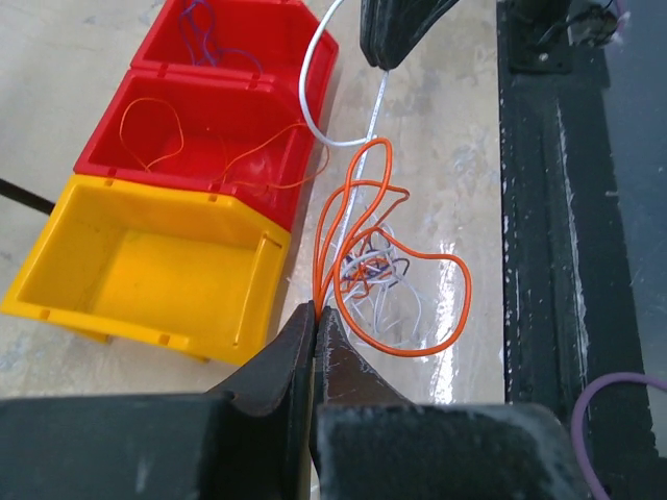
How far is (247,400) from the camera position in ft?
0.233

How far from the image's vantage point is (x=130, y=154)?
38.3 cm

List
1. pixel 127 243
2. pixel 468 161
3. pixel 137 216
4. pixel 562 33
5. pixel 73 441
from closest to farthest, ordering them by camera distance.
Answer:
pixel 73 441 → pixel 137 216 → pixel 127 243 → pixel 468 161 → pixel 562 33

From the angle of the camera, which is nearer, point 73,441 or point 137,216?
point 73,441

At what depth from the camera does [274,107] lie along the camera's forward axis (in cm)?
37.9

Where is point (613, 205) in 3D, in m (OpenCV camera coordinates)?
(0.267, -0.047, 0.394)

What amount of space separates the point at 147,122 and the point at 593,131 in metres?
0.462

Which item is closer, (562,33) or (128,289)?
(128,289)

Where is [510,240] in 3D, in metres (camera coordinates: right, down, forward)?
(0.162, -0.013, 0.385)

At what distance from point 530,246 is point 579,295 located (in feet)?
0.196

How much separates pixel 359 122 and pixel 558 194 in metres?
0.219

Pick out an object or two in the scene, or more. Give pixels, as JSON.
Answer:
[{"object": "orange wire", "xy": [462, 297]}]

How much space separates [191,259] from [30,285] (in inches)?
4.86

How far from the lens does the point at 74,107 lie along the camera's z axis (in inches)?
18.14

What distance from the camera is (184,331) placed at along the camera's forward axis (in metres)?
0.350

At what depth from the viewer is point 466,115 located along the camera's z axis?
17.74 inches

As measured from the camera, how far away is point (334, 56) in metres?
0.449

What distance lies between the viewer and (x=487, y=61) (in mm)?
484
